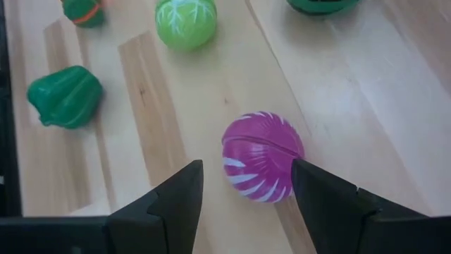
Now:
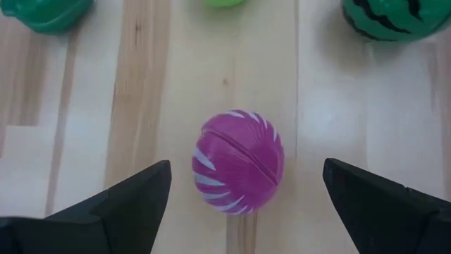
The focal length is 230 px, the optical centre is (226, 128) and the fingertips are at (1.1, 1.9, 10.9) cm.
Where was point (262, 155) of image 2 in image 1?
[279, 139]
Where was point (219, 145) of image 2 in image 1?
[241, 146]
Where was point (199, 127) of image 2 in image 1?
[220, 141]
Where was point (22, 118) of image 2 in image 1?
[79, 203]
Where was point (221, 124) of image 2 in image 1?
[236, 129]
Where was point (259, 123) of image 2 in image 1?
[265, 116]
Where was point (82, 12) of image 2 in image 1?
[96, 103]
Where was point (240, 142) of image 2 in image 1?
[257, 136]
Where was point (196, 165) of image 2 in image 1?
[229, 170]
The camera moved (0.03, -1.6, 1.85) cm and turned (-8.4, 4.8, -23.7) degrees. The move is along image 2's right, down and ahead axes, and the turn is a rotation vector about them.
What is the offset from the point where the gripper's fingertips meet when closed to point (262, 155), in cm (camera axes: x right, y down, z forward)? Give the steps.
Same point in image 1: (279, 139)
Lens distortion: small
With the camera's turn undone = (279, 139) rotated by (8.4, -4.8, 23.7) degrees = (258, 122)
Disparity in y = 122 − 155 = -33 px
Pixels from centre = 122 − 128 = -6 px
Depth = (focal length × move down − pixels from centre × move ahead) / disparity = (230 × (-1.6) − (-6) × 1.85) / (-33) = (-368 − (-11.1)) / (-33) = -356.9 / (-33) = 10.8 cm
Right of the camera = (x − centre x) × depth / focal length = (262 − 226) × 10.8 / 230 = 1.7 cm
Down from the camera = (y − centre y) × depth / focal length = (155 − 128) × 10.8 / 230 = 1.3 cm
Offset = (right, down, depth) − fingertips = (1.7, 1.3, 10.8) − (1.1, 1.9, 10.9) = (0.6, -0.6, -0.1) cm
Between the fingers? yes
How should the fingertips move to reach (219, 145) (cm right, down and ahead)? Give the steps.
Same point in image 1: (241, 146)
Lens distortion: small
With the camera's turn undone = (241, 146) rotated by (8.4, -4.8, 23.7) degrees = (221, 114)
Disparity in y = 114 − 145 = -31 px
Pixels from centre = 114 − 128 = -14 px
Depth = (focal length × move down − pixels from centre × move ahead) / disparity = (230 × (-1.6) − (-14) × 1.85) / (-31) = (-368 − (-25.9)) / (-31) = -342.1 / (-31) = 11.0 cm
Right of the camera = (x − centre x) × depth / focal length = (219 − 226) × 11.0 / 230 = -0.3 cm
Down from the camera = (y − centre y) × depth / focal length = (145 − 128) × 11.0 / 230 = 0.8 cm
Offset = (right, down, depth) − fingertips = (-0.3, 0.8, 11.0) − (1.1, 1.9, 10.9) = (-1.4, -1.1, 0.1) cm
Between the fingers? yes
